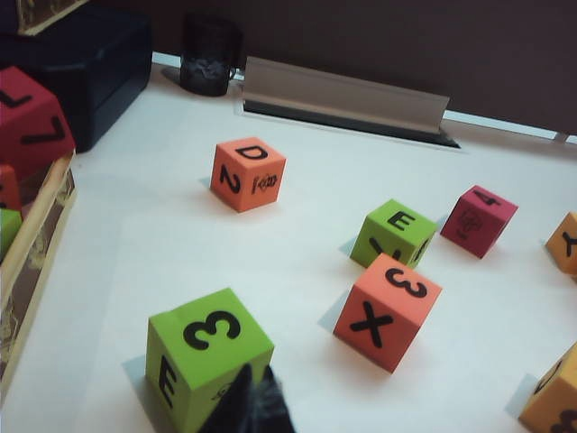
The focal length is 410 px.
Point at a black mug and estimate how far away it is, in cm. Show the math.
Pixel: (209, 54)
Endpoints: (183, 52), (237, 59)
Span in pixels = sqrt((237 - 183)^2 + (59 - 52)^2) = 54 px
Actual span ≈ 8.3 cm
Depth = focal length * actual span / span in pixels = 410 * 8.3 / 54 = 63.0 cm
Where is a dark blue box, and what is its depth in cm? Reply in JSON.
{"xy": [91, 73], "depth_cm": 38.9}
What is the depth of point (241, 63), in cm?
69.2
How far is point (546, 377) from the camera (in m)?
0.294
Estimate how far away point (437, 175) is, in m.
0.591
